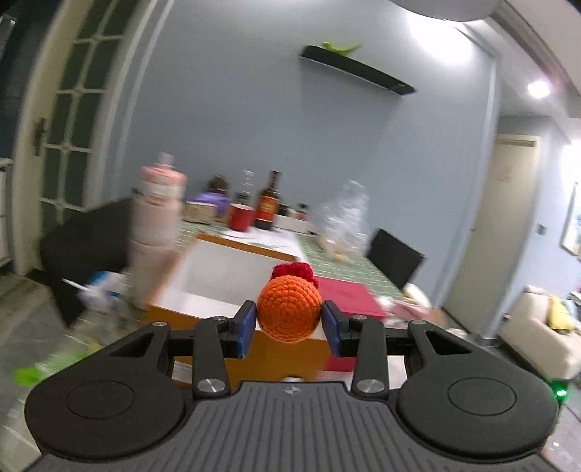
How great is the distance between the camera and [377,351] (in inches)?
3.07

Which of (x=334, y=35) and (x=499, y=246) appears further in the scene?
(x=499, y=246)

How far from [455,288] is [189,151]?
3.05 m

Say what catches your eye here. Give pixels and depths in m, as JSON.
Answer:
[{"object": "round crocheted orange ball", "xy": [289, 308], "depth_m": 0.133}, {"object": "orange box", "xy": [232, 291], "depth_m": 0.556}]

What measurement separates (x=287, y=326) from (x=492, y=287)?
9.937 ft

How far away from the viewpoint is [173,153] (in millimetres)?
1164

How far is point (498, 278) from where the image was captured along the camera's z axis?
2199mm

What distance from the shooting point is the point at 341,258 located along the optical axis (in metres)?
1.01

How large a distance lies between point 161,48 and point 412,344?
1519 mm

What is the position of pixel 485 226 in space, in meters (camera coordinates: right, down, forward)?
(2.180, -0.197, 2.470)

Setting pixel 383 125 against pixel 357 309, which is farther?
pixel 383 125

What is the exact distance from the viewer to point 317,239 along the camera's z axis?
1.17 meters

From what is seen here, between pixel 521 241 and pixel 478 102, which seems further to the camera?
pixel 521 241

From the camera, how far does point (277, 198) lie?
1142mm

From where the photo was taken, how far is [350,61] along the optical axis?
102.0cm

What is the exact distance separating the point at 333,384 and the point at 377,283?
879mm

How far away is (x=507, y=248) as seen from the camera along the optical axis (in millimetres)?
2144

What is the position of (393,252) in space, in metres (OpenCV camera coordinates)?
(0.428, 0.034, 1.083)
